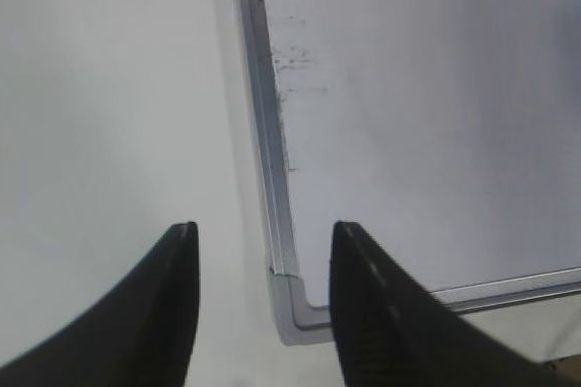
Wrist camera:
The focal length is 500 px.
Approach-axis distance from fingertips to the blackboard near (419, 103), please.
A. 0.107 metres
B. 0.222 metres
B.
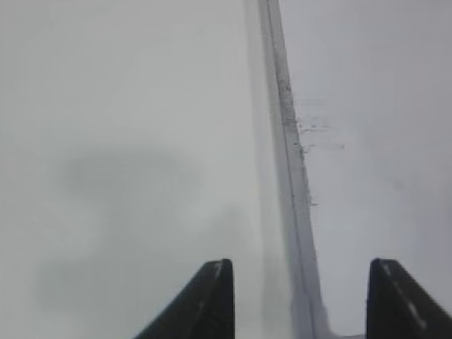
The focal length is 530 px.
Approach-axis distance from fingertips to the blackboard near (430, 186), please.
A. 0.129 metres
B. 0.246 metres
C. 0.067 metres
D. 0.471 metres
B.
